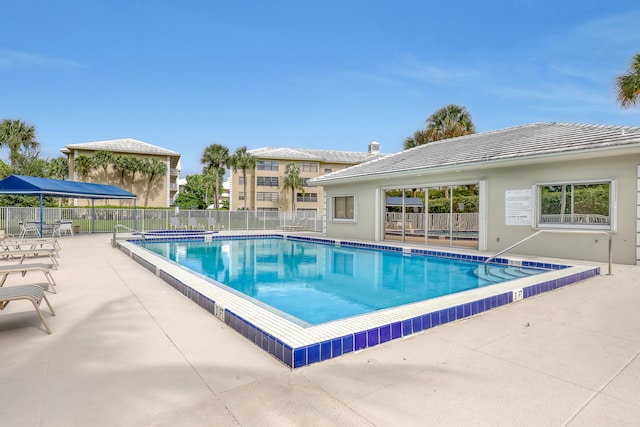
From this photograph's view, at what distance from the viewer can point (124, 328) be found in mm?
3863

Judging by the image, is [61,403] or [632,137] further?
[632,137]

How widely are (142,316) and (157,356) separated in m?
1.42

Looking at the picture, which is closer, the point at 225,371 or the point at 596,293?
the point at 225,371

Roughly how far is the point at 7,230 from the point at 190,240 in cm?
975

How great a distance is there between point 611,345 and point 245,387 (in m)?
3.43

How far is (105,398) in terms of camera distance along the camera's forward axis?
7.85 ft

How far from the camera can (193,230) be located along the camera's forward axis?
861 inches

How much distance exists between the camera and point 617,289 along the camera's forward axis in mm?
5883

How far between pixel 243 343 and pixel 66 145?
47.5 metres

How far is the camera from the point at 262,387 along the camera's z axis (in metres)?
2.56

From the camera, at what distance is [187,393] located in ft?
8.05

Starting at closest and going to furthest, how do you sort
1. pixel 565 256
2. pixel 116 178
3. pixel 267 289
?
pixel 267 289, pixel 565 256, pixel 116 178

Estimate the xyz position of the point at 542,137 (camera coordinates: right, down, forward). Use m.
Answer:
(7.05, -2.41, 11.24)

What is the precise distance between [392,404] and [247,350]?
1476 millimetres

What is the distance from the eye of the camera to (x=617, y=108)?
520 inches

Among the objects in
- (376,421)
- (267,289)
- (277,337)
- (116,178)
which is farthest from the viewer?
(116,178)

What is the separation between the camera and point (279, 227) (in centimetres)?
2564

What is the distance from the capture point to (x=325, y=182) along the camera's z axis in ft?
55.4

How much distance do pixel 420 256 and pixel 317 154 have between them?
140 ft

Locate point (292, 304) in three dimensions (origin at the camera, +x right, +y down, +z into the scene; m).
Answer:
(-0.47, 1.54, 6.00)

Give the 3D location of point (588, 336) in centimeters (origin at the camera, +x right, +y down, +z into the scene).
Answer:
(275, 126, 363)

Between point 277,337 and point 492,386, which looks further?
point 277,337
